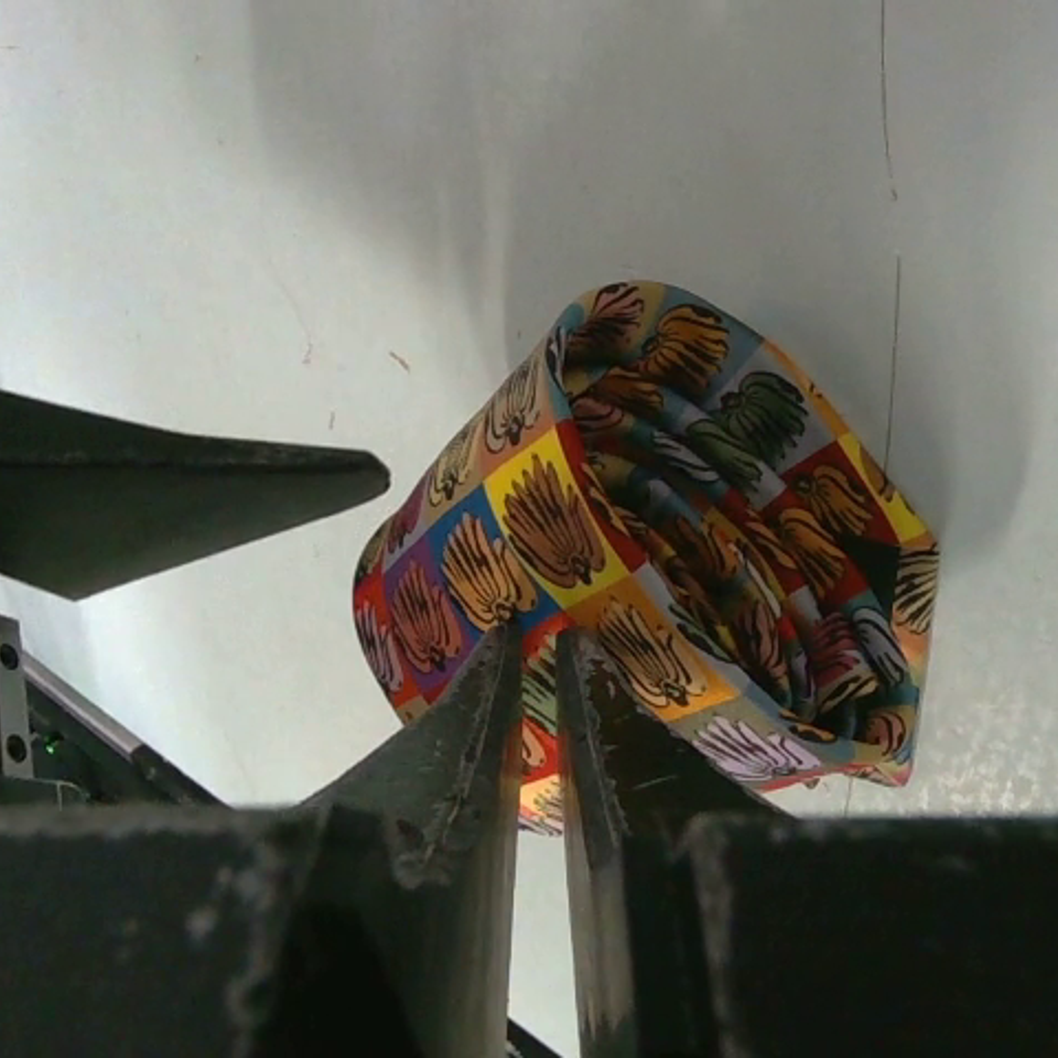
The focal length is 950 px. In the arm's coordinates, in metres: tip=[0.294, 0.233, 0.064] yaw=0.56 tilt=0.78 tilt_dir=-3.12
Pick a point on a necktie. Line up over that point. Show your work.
Necktie: at (657, 505)
Going straight down, the gripper lands at: (534, 644)
Error right in the picture ≈ 0.002 m
Error up in the picture ≈ 0.012 m
Picture right, in the arm's axes = (cos(yaw), sin(yaw)) = (cos(0.56), sin(0.56)) = (0.847, 0.531)
Picture up, in the arm's axes = (-sin(yaw), cos(yaw)) = (-0.531, 0.847)
Move = error right * picture right + error up * picture up = 0.002 * (0.847, 0.531) + 0.012 * (-0.531, 0.847) = (-0.005, 0.011) m
Goal = tip + move = (0.294, 0.233) + (-0.005, 0.011) = (0.289, 0.244) m
Length of the move = sqrt((-0.005)^2 + 0.011^2) = 0.012 m
Already lined up (within 0.02 m)? 0.012 < 0.02, so yes
